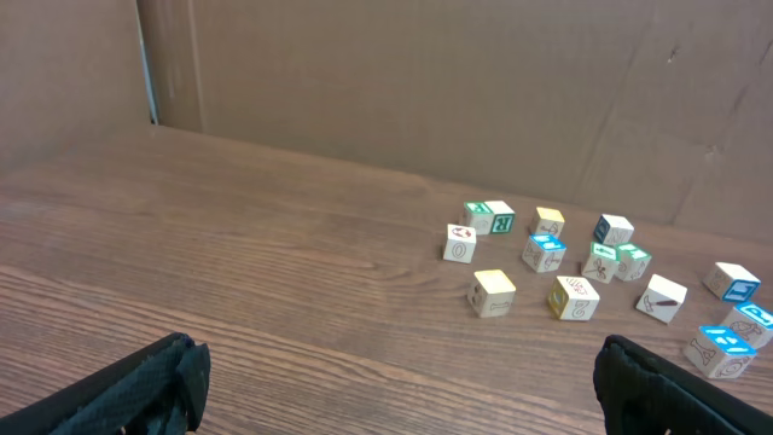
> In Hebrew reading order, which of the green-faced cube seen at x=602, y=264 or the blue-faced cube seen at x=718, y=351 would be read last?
the green-faced cube
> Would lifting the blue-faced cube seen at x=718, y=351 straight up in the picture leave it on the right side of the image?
yes
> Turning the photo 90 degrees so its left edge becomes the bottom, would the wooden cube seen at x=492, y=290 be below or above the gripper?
above
